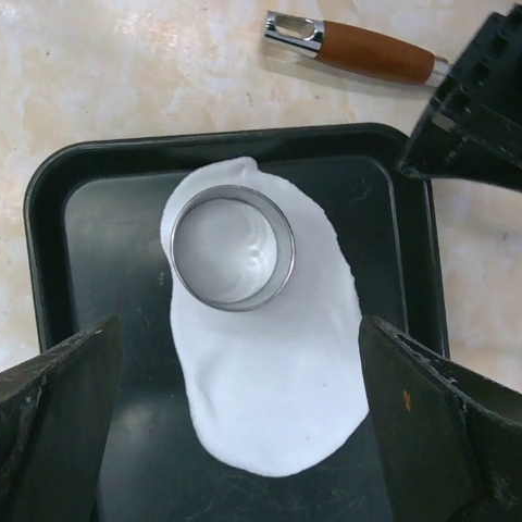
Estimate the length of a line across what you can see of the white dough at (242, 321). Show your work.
Real size ≈ 11.9 cm
Edge pixels: (173, 336), (355, 297)
Size in pixels = sqrt((355 - 173)^2 + (336 - 297)^2) = 186 px
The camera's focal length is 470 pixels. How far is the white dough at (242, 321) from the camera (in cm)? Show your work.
Depth = focal length * real size / size in pixels = 470 * 11.9 / 186 = 30.1 cm
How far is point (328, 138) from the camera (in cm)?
29.4
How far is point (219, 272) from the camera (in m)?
0.291
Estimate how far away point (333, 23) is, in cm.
28.4
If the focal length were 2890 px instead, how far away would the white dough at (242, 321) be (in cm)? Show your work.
Depth = focal length * real size / size in pixels = 2890 * 11.9 / 186 = 184.9 cm
